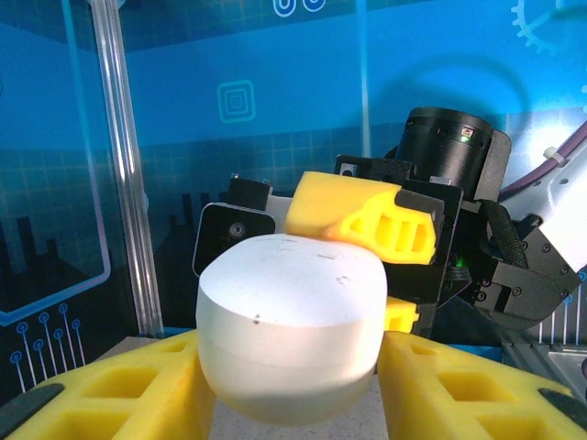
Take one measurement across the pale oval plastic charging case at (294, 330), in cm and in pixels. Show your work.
Actual span ≈ 3.7 cm
Edges: (197, 320), (381, 340)
Apparent span = √((381 - 197)² + (340 - 320)²) = 185 px
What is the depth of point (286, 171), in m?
0.689
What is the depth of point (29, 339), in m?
0.566
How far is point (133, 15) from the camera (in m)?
0.705
